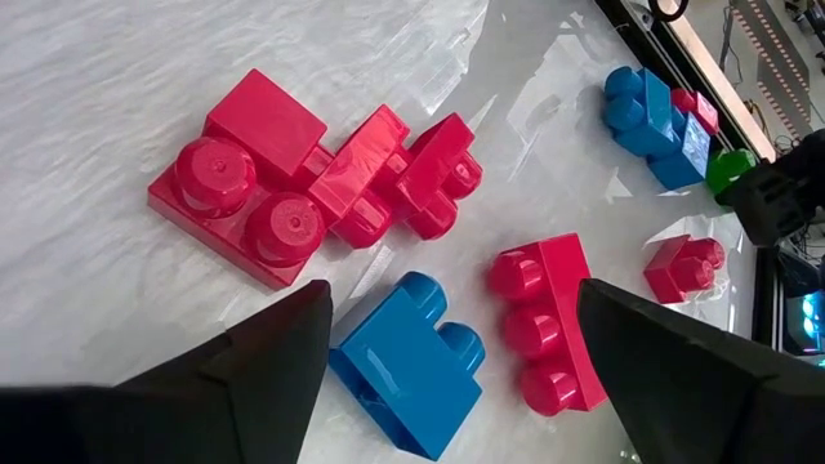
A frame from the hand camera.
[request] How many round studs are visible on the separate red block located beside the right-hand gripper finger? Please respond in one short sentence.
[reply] There are three studs visible on that block.
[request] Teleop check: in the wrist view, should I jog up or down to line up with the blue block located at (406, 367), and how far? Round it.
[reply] Moving 6 cm down aligns it.
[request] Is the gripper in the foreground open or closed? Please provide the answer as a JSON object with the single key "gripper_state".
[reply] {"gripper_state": "open"}
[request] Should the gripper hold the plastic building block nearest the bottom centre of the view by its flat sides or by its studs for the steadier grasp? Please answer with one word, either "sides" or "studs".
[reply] Sides
